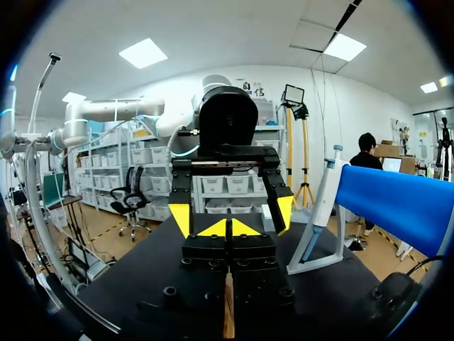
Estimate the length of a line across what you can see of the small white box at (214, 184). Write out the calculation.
True size ~ 25.6 cm
Endpoints: (203, 184), (223, 184)
Apparent size = 223 - 203 = 20 px
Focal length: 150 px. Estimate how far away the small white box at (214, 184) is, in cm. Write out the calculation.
Distance from the camera = focal length * true size / apparent size = 150 * 25.6 / 20 = 192.0 cm
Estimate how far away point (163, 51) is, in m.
1.58
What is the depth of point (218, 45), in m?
1.66
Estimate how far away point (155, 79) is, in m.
2.39
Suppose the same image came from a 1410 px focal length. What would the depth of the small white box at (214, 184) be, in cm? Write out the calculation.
Distance from the camera = focal length * true size / apparent size = 1410 * 25.6 / 20 = 1804.8 cm
